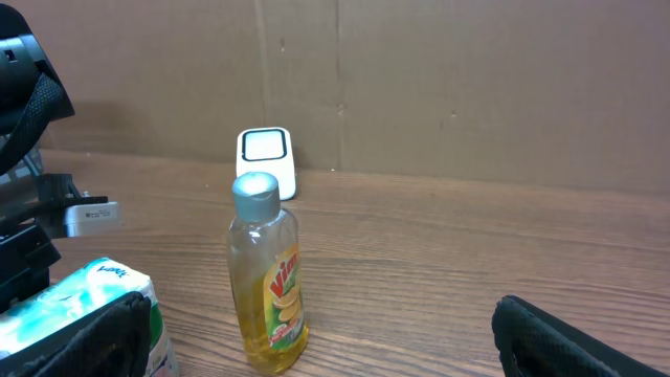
Which way must you shift to be aligned with the bottle: left or right?
Answer: For the bottle, it's left.
Is the bottle still farther away than 0.3 metres along the line the tool tip is pointing? Yes or no?
Answer: No
